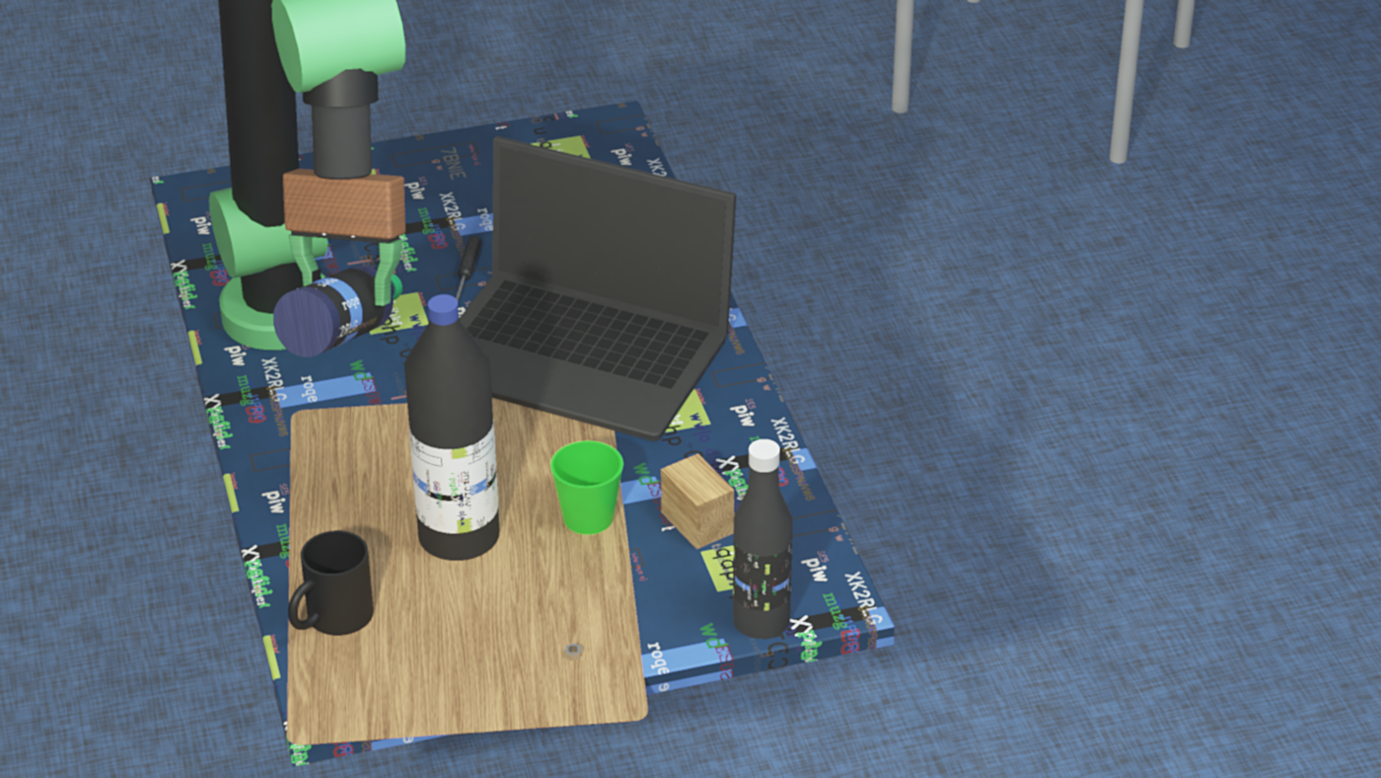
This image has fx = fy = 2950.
**Question:** Range to the block at (697, 501), in centimetres?
**Answer:** 312 centimetres

**Question:** How far into the scene is the laptop at (602, 288), counting from the camera, in centimetres?
**Answer:** 346 centimetres

**Question:** Estimate how far from the lens the bottle at (763, 549) is. [centimetres]
**Answer:** 297 centimetres

**Question:** For the surface at (1261, 514) and the surface at (1082, 50), whose distance to the camera is larger?
**Answer:** The surface at (1082, 50)

